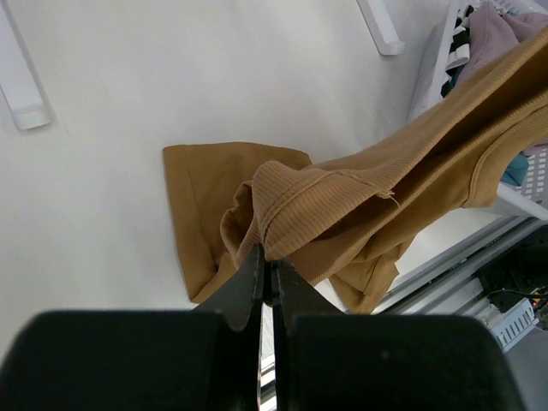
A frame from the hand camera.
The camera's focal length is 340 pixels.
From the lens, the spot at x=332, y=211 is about 137 millimetres away.
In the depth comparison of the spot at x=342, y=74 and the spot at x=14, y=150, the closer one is the spot at x=14, y=150.
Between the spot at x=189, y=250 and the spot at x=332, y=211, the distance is 250 millimetres.
